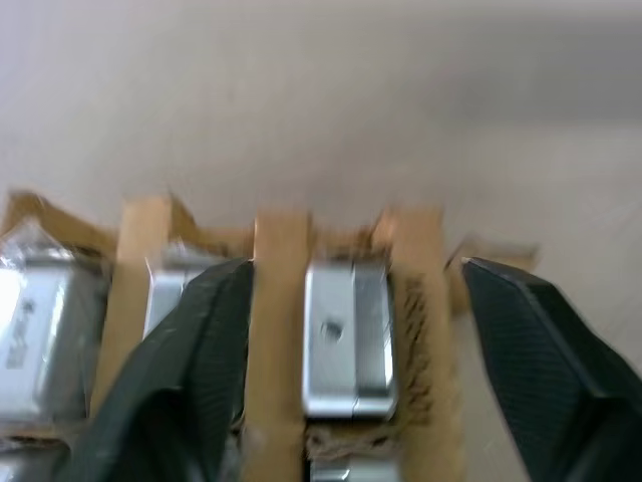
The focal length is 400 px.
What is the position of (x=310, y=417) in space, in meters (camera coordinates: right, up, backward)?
(-0.003, -0.048, -0.111)

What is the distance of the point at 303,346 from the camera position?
12.0 centimetres

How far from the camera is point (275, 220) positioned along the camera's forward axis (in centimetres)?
13.6

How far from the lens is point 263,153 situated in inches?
7.30

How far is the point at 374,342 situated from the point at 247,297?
0.124 ft

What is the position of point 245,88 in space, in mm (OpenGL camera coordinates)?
(-38, 78, -198)

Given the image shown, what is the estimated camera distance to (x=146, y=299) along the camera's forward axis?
0.401 feet

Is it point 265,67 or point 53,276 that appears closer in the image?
point 53,276

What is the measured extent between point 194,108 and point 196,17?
6.0 centimetres

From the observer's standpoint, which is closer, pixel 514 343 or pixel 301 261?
pixel 514 343

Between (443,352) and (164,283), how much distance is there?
0.086m

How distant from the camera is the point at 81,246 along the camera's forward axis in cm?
12.5

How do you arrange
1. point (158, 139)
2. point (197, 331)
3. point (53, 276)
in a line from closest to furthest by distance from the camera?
1. point (197, 331)
2. point (53, 276)
3. point (158, 139)

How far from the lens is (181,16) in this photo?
0.213 m

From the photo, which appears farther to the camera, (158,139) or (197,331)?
(158,139)

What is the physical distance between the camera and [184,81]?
0.199 metres

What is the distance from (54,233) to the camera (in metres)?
0.122

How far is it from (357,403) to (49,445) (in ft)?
0.268

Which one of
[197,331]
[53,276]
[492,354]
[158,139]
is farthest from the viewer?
[158,139]

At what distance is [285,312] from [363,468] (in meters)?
0.048

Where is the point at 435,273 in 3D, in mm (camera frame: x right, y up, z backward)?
(36, -9, -127)

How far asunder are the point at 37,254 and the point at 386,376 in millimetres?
108

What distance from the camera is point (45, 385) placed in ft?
0.349
